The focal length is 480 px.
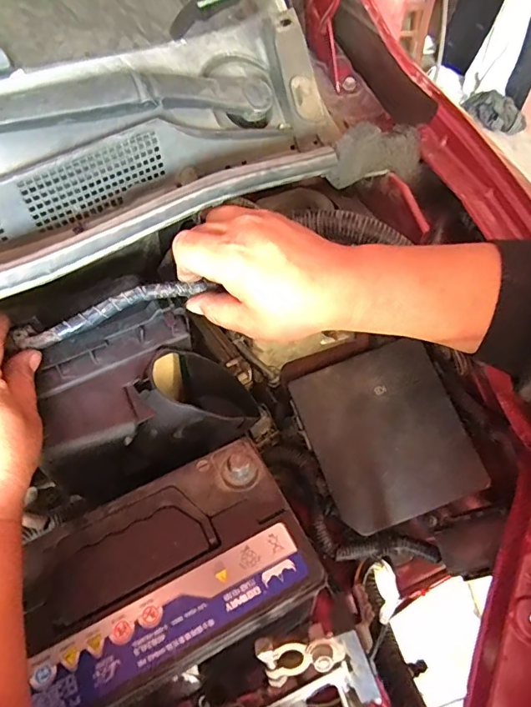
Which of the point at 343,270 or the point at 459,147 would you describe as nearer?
the point at 343,270

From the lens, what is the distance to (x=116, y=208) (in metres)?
0.426

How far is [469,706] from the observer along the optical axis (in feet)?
1.095

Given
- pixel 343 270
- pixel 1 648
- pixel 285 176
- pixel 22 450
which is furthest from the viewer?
pixel 285 176

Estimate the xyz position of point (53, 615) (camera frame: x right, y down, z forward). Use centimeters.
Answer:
(-14.0, 17.3, 31.6)

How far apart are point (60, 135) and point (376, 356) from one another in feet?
1.151

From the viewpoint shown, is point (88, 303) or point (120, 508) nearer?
point (120, 508)

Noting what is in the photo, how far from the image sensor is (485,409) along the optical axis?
0.500m

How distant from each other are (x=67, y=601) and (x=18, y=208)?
295 mm

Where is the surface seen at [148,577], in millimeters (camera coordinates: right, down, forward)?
(-80, 153, 327)

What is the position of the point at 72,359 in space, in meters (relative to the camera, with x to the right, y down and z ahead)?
(-0.157, 0.005, 0.390)

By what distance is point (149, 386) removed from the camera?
38.4cm

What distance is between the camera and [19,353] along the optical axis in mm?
358

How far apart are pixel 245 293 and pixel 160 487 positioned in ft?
0.526

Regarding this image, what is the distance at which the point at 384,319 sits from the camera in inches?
13.52

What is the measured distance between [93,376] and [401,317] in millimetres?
246

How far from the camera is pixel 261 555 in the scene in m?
0.333

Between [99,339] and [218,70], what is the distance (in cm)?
29.5

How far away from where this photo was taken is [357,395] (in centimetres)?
48.6

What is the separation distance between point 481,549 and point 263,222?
1.157 feet

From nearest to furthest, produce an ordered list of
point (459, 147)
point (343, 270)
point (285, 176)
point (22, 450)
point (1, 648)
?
point (1, 648) → point (22, 450) → point (343, 270) → point (285, 176) → point (459, 147)

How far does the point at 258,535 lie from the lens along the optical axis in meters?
0.341

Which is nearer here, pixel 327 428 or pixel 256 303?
pixel 256 303
